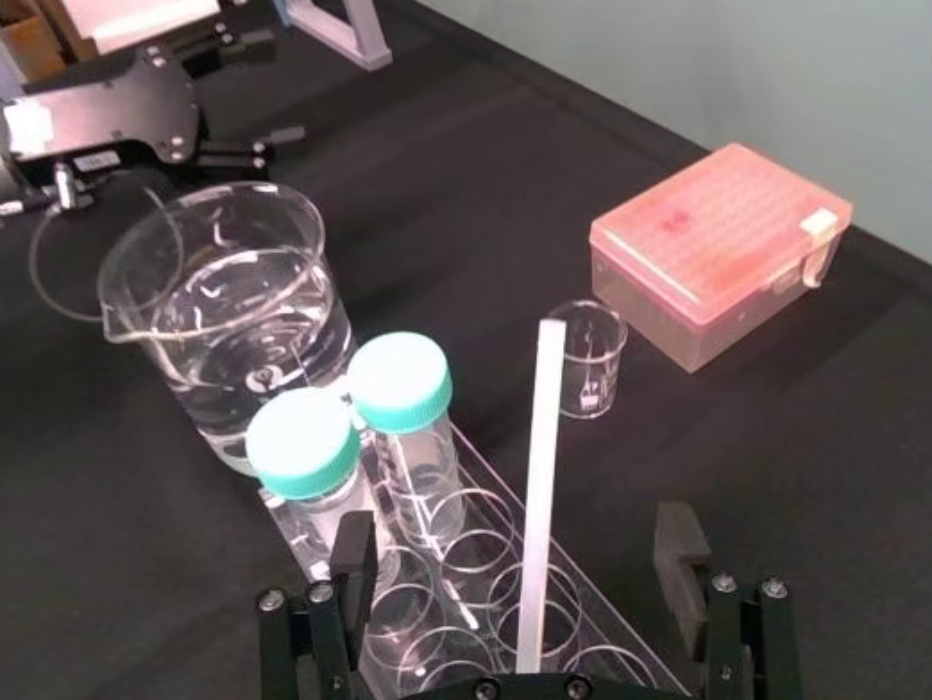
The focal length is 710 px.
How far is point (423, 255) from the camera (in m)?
0.458
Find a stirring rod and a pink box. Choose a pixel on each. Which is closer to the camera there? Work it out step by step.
Stirring rod: pixel (550, 346), depth ≈ 18.3 cm
Pink box: pixel (702, 256), depth ≈ 35.7 cm
Depths: 18.3 < 35.7
Closer to the camera: stirring rod
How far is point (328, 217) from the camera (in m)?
0.497
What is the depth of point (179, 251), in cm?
32.7
